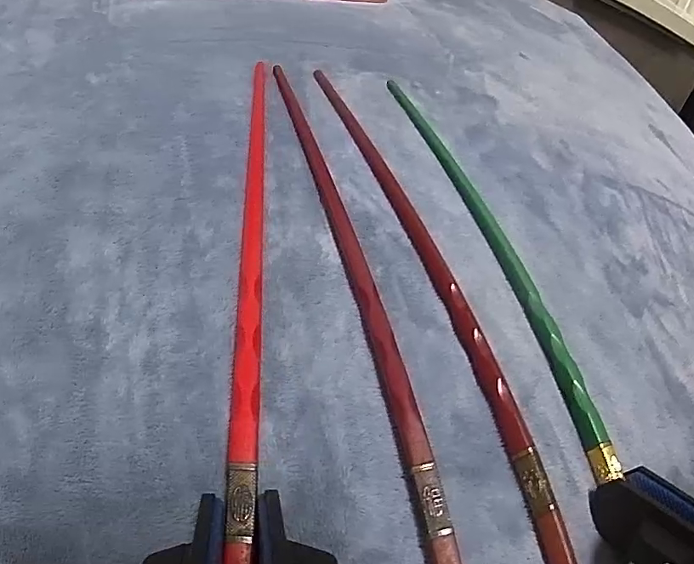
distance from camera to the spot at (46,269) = 0.146 m
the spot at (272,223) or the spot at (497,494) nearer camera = the spot at (497,494)
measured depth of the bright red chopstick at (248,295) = 0.157 m
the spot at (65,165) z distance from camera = 0.177 m
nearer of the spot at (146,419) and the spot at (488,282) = the spot at (146,419)
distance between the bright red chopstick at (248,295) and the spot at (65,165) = 0.094 m
